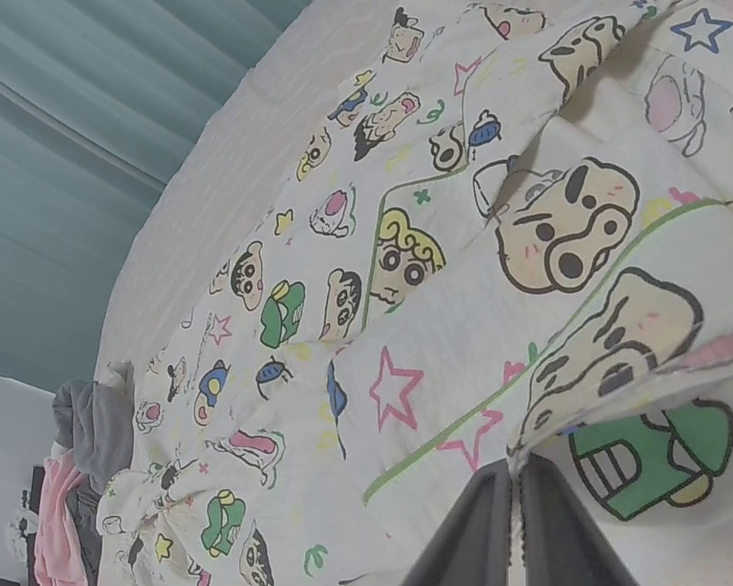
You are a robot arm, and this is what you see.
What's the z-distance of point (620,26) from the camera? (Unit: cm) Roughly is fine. 12 cm
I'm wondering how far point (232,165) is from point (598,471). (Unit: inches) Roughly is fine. 26 in
